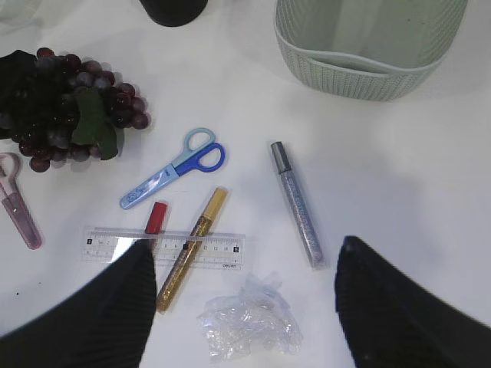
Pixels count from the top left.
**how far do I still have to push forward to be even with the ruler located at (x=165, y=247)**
20.9 centimetres.

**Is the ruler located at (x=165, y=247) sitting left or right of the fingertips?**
Left.

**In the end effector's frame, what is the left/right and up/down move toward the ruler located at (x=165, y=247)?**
7.4 centimetres left, 15.1 centimetres down.

